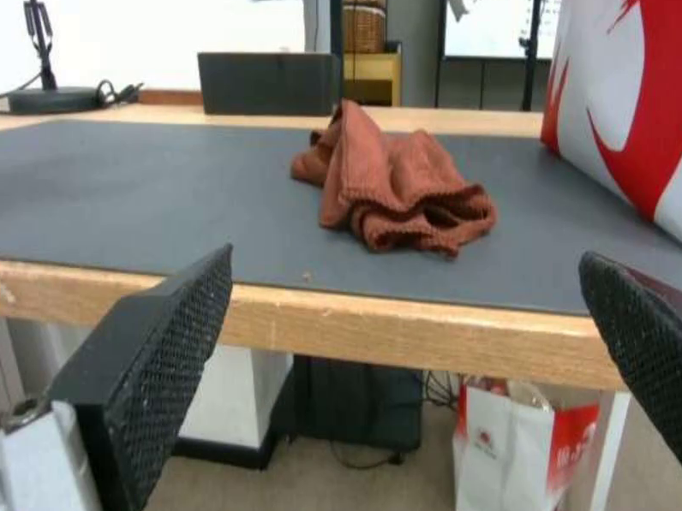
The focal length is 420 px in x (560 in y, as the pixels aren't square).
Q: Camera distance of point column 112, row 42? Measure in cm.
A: 94.2 cm or so.
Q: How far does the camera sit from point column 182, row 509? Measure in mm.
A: 1076 mm from the camera.
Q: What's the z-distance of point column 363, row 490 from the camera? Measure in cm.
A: Its depth is about 106.3 cm.
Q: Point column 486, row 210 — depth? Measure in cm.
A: Somewhere near 26.5 cm.
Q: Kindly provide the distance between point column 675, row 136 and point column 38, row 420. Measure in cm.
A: About 32.7 cm apart.
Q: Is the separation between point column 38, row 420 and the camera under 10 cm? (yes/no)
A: Yes
